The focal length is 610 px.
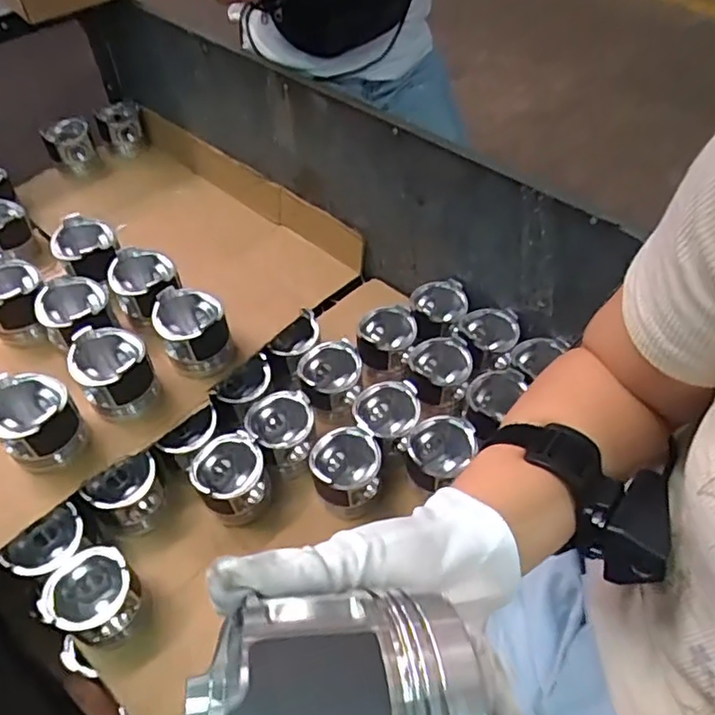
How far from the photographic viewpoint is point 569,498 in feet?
1.035

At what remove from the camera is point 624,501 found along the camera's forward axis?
0.321 meters

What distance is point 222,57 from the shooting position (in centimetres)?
98.6

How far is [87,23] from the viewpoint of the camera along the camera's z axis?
1.121m

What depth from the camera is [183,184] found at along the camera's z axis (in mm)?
1207

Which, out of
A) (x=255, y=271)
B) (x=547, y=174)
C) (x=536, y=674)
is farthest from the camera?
(x=547, y=174)

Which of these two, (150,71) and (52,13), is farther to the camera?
(150,71)

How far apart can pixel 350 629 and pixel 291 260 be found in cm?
91.7

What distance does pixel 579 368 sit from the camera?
0.378m

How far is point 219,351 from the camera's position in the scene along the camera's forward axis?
774 millimetres

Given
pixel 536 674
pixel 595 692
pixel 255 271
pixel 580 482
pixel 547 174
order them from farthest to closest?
1. pixel 547 174
2. pixel 255 271
3. pixel 536 674
4. pixel 595 692
5. pixel 580 482

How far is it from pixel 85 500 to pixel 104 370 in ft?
0.493

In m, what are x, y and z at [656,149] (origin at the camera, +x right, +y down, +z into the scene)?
(1.032, -0.718, 2.085)

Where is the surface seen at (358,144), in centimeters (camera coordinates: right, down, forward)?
(0.2, -30.7, 88.5)

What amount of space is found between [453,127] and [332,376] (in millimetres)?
639

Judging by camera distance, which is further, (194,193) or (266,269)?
(194,193)

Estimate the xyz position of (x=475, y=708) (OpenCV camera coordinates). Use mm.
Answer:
(42, 123, 209)

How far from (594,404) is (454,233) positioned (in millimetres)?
539

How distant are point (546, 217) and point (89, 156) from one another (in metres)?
0.936

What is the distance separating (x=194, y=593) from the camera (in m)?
0.671

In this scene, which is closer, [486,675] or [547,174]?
[486,675]

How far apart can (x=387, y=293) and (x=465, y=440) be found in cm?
34.2

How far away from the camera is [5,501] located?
66.7cm
